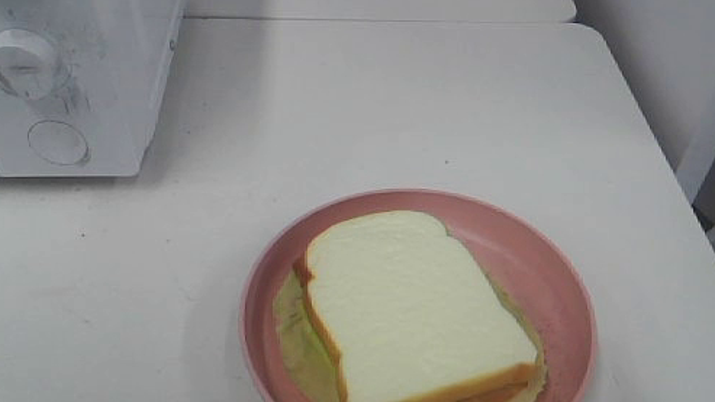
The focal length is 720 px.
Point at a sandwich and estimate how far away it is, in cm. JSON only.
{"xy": [403, 341], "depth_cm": 38.1}
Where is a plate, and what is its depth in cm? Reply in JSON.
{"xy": [517, 254], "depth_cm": 47.4}
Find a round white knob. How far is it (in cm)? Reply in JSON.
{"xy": [26, 68], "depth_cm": 42.1}
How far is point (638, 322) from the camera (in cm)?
46.5
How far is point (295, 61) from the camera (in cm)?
64.4
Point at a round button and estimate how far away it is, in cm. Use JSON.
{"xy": [55, 141], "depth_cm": 48.0}
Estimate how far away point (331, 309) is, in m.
0.393
